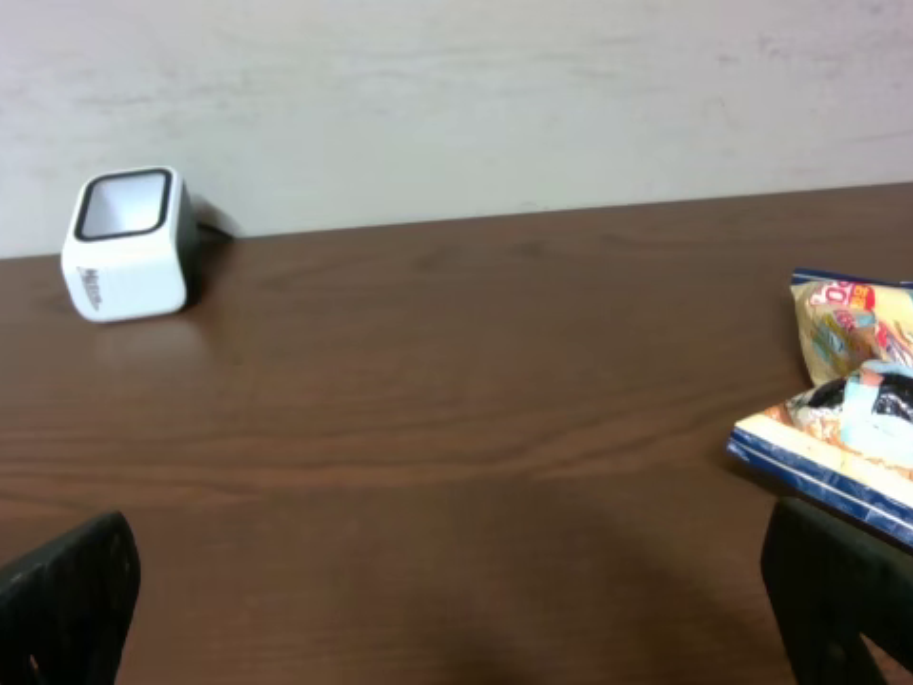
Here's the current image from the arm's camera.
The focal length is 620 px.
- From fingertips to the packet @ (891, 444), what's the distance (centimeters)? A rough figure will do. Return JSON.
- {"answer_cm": 25}
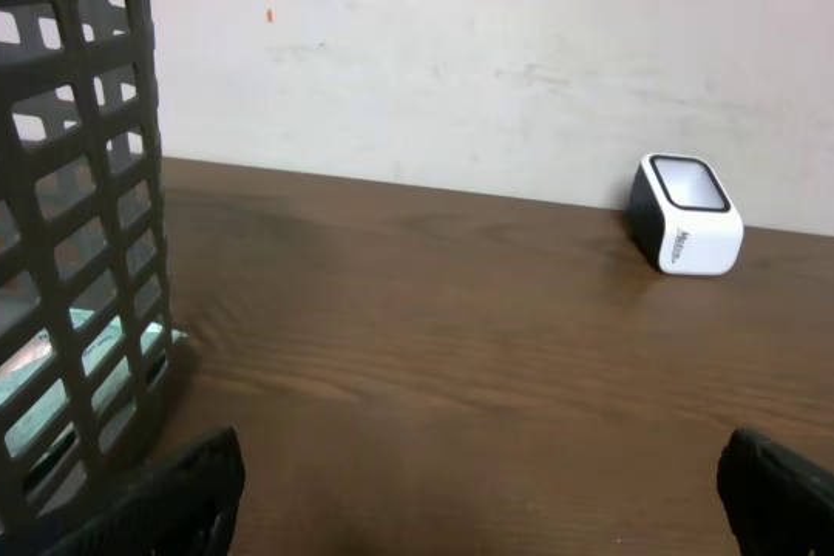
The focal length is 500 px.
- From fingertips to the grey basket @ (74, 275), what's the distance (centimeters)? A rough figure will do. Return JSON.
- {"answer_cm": 16}
